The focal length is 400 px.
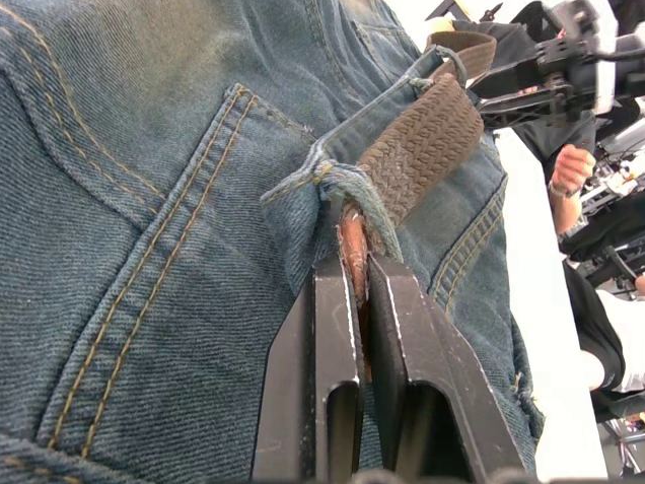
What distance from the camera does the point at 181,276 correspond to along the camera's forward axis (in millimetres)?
99

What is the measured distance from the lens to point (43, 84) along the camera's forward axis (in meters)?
0.090

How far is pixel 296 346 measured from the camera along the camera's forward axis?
0.218 ft

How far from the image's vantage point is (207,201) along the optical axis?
0.117 m

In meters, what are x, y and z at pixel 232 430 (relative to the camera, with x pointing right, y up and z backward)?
(-0.020, -0.042, -0.089)

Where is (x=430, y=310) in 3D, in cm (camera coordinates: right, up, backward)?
(1.9, -1.2, -7.1)

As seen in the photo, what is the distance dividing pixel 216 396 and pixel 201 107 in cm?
9.6

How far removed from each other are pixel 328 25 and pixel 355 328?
215mm

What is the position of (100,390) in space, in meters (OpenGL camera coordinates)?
(-0.043, -0.029, -0.077)

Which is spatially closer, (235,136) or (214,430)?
(214,430)

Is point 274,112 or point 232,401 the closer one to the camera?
point 232,401

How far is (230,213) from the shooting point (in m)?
0.120

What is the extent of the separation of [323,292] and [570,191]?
1.019 metres

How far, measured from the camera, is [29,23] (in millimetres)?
90

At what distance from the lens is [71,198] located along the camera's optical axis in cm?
9.2

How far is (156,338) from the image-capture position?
3.49 inches

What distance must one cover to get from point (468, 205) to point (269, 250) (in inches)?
5.32

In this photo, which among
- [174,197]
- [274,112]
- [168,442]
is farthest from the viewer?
[274,112]

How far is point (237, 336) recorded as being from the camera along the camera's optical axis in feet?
0.331

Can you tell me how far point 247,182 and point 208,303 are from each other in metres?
0.048

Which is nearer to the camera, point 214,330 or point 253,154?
point 214,330

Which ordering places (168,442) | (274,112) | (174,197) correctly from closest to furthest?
(168,442)
(174,197)
(274,112)
